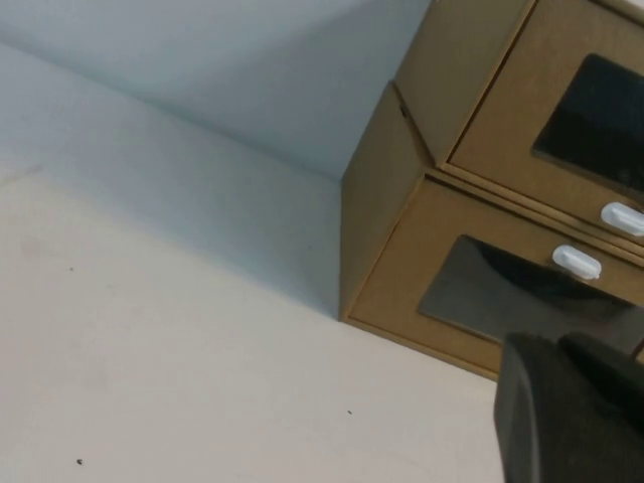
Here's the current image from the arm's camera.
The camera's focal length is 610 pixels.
depth of pixel <345, 220>
A rough figure will do. 57cm
depth of pixel <411, 315>
A rough figure will do. 46cm
depth of pixel <285, 447>
A rough figure will do. 32cm
depth of pixel <346, 33>
A rough figure will do. 61cm
